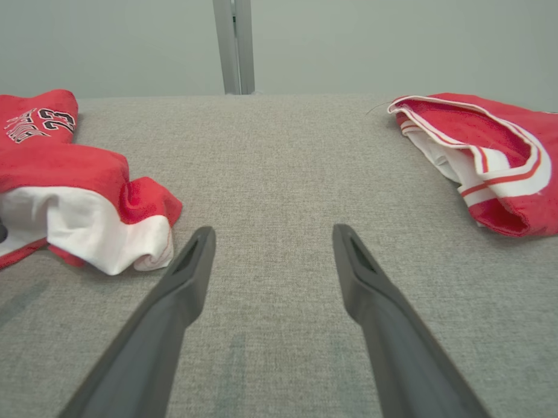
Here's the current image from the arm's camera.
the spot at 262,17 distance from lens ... 589 mm
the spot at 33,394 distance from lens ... 117 mm
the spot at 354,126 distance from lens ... 292 mm
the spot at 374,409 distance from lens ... 123 mm
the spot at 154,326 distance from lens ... 68 mm
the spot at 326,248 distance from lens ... 178 mm
